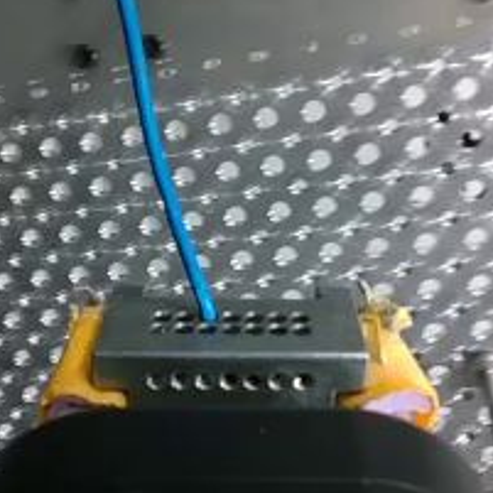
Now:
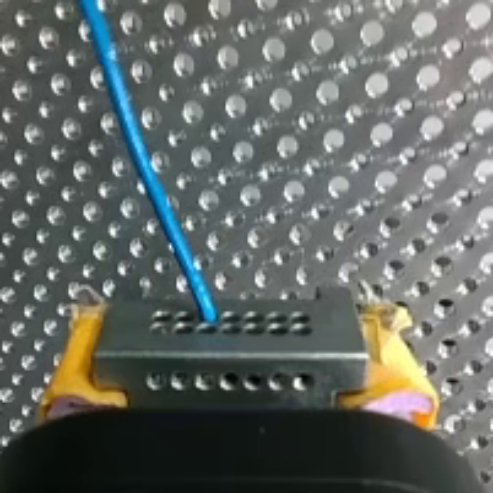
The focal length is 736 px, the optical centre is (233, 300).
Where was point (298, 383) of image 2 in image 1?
moved
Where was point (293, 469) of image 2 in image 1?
on the gripper
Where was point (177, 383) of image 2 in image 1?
moved
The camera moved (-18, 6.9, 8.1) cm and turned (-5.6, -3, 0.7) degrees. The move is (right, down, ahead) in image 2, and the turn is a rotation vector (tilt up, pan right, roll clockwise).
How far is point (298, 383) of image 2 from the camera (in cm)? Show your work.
Match in image 1: it moved, so can't triangulate
Estimated depth ≈ 11.0 cm
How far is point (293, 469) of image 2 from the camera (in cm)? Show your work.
Match in image 1: it moves with the camera, so can't triangulate
Estimated depth ≈ 7.9 cm
